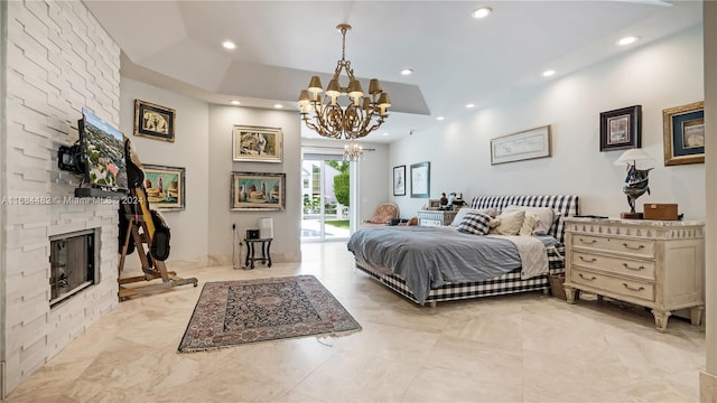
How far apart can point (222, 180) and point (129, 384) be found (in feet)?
12.9

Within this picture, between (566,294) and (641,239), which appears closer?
(641,239)

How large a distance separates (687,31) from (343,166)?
6.80m

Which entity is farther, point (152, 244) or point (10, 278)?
point (152, 244)

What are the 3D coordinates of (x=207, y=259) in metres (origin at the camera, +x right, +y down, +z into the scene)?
(-2.40, 0.92, 5.42)

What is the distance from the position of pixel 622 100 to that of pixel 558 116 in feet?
2.56

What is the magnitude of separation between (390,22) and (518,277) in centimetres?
294

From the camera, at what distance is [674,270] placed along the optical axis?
2.75 metres

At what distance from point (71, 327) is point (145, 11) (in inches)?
108

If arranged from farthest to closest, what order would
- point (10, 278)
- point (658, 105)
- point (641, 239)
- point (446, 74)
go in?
point (446, 74) > point (658, 105) > point (641, 239) > point (10, 278)

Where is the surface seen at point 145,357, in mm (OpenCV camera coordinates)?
(-1431, 1048, 2281)

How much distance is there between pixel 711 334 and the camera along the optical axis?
153 cm

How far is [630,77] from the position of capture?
3.60m

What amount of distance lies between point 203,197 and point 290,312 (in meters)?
3.08

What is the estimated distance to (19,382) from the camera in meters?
1.97

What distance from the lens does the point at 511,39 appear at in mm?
3604

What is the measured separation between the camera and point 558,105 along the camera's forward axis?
4414 millimetres

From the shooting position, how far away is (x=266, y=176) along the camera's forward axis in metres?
5.70

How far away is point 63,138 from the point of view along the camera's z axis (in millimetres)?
2438

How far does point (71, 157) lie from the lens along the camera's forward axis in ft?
7.91

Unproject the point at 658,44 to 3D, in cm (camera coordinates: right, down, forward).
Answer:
(295, -155, 335)

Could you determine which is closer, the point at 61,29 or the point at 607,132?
the point at 61,29

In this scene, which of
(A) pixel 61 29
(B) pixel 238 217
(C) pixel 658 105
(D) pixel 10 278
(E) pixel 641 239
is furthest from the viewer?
(B) pixel 238 217
